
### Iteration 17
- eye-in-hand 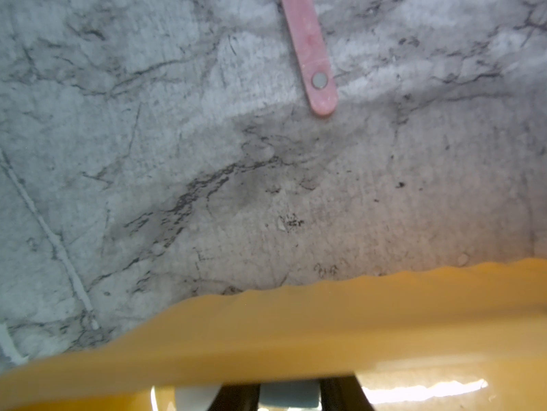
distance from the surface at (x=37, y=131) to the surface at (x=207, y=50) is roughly 8cm

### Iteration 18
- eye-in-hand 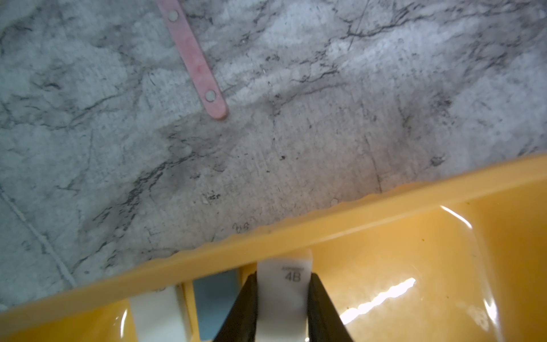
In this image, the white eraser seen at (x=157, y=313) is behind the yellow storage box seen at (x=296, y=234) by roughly 5cm.

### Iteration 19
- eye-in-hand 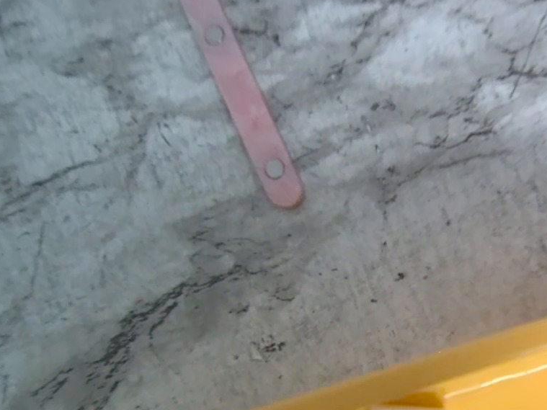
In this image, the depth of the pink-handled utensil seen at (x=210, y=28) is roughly 17cm.
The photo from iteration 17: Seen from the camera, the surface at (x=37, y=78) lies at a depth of 11cm.
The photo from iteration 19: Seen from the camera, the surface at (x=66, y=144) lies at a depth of 19cm.
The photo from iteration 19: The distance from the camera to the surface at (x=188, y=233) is 17cm.
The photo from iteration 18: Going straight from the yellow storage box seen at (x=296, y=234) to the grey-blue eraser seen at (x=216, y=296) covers 8cm.
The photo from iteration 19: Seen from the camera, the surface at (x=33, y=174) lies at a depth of 19cm.
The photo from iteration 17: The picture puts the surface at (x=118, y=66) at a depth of 10cm.
